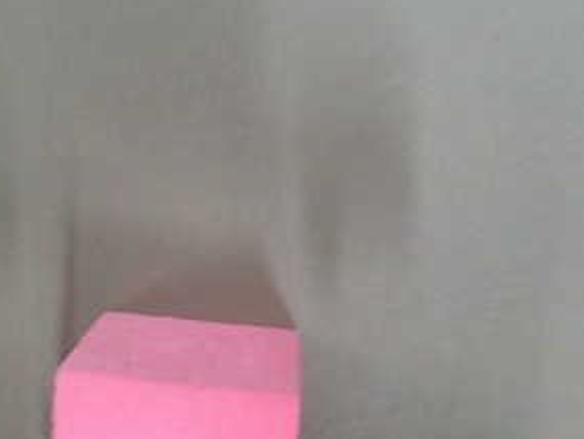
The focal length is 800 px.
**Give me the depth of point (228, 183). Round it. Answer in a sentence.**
It's about 0.23 m away.

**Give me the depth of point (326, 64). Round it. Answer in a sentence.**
It's about 0.23 m away.

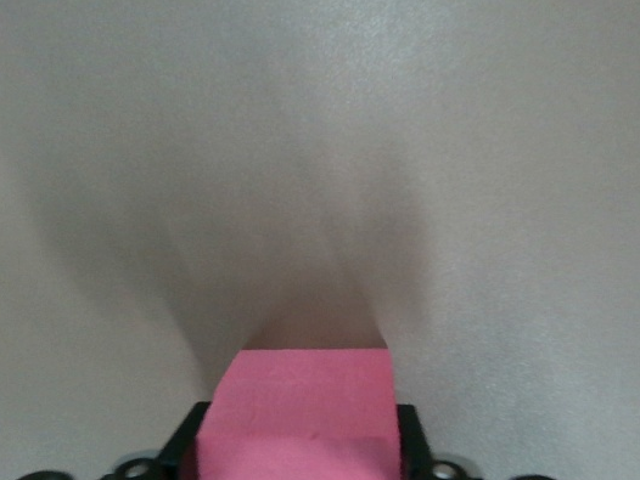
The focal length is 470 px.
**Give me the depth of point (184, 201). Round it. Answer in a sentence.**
It's about 0.18 m away.

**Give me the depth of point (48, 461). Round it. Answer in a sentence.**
It's about 0.21 m away.

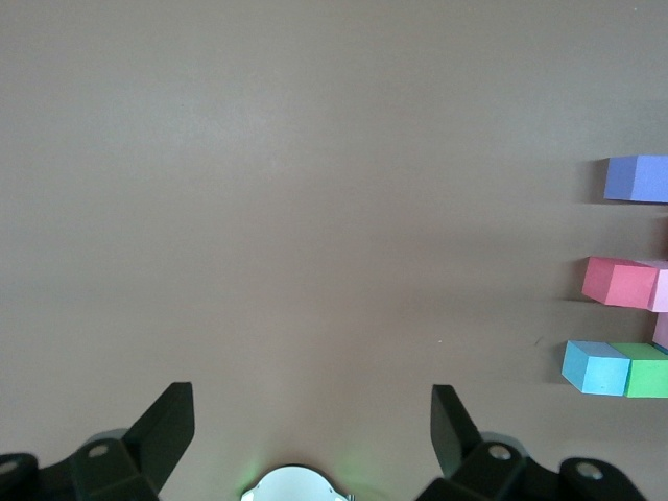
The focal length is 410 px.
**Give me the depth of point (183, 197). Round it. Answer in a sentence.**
It's about 0.61 m away.

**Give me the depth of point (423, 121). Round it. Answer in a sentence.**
It's about 0.58 m away.

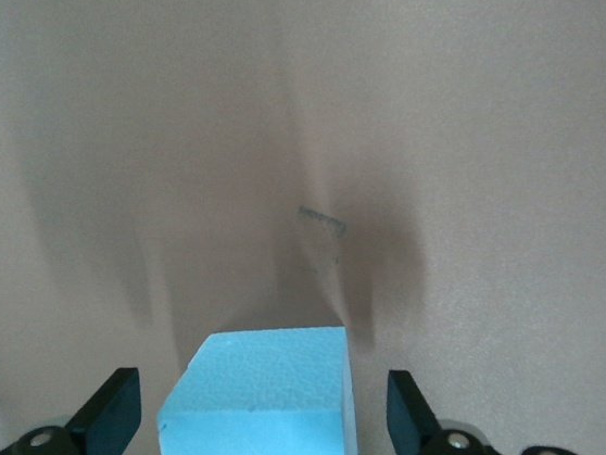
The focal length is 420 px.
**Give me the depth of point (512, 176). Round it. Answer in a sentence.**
It's about 0.16 m away.

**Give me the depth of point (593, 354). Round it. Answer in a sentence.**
It's about 0.17 m away.

